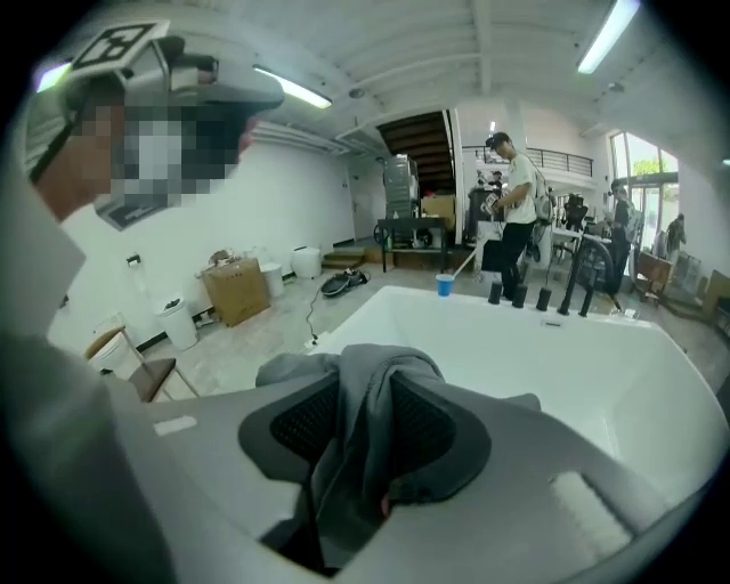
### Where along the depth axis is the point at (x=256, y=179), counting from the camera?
208.5 centimetres

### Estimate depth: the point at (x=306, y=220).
300.1 centimetres

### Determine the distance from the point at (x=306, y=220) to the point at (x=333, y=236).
79.7 centimetres

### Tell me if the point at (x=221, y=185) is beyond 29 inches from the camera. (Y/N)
Y

